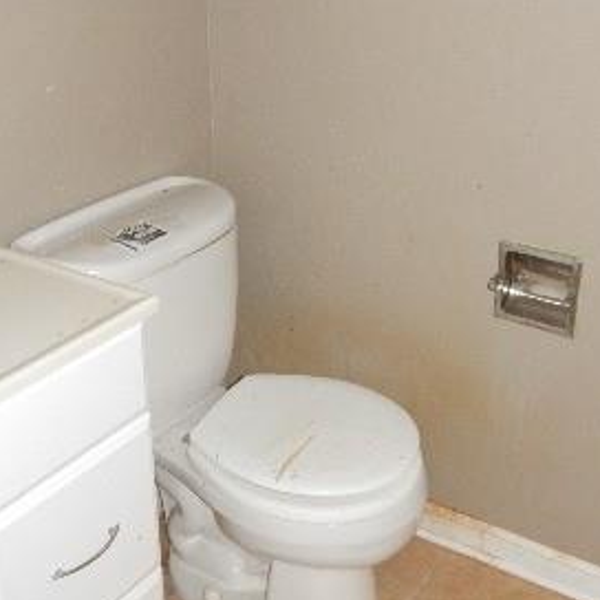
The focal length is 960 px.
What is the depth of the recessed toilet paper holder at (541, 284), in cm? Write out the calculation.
Edges: (489, 281), (579, 303)
Actual span ≈ 17.3 cm
Apparent span = √((579 - 489)² + (303 - 281)²) = 93 px
Distance = focal length · actual span / apparent span = 960 · 17.3 / 93 = 178.6 cm
